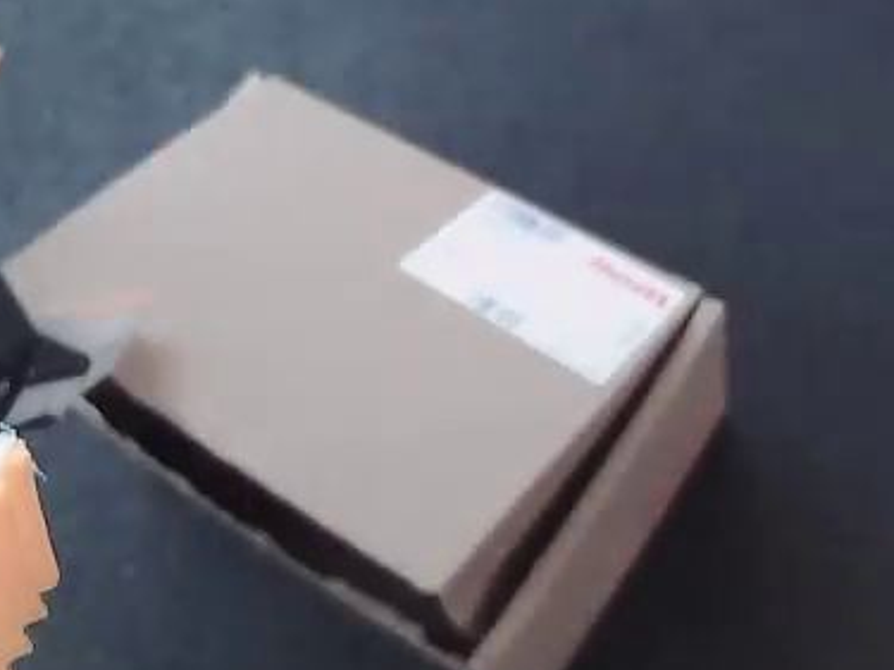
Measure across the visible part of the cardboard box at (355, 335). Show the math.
Real span ≈ 20.4 cm
Edges: (118, 182), (652, 528)
Span in the image = √((652 − 118)² + (528 − 182)²) = 636 px
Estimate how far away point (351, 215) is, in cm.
39.1
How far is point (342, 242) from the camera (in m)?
0.385
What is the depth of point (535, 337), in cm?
36.1
